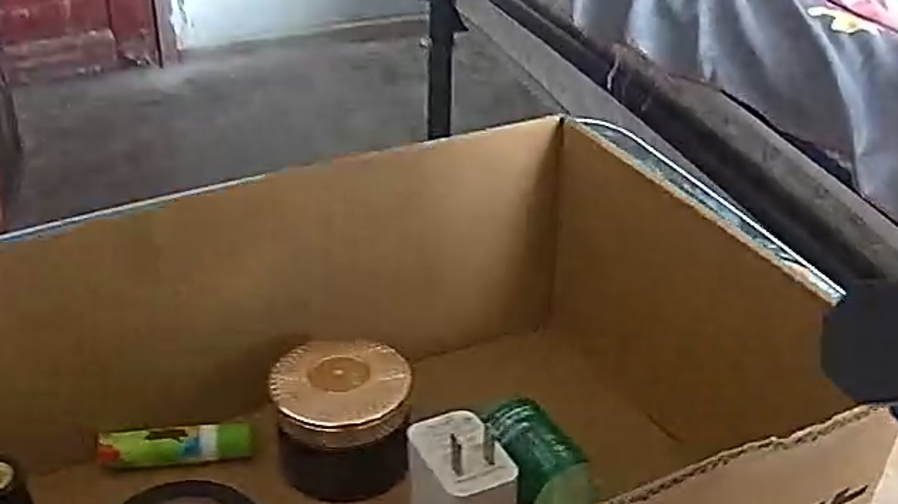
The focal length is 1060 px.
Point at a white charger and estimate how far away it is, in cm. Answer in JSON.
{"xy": [462, 489], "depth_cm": 37.1}
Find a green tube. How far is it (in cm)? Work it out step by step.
Position in the image: (176, 449)
Edge pixels: (96, 453), (255, 439)
Apparent size = √((255 - 96)² + (453 - 439)²) = 160 px
Real size ≈ 7.0 cm
Depth = focal length · real size / apparent size = 1060 · 7.0 / 160 = 46.4 cm
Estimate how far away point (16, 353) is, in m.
0.412
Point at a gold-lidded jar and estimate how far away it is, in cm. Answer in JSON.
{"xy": [342, 418], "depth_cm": 41.2}
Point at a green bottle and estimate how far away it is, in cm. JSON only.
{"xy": [544, 460], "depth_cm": 39.4}
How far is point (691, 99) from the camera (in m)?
0.966
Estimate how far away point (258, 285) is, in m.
0.450
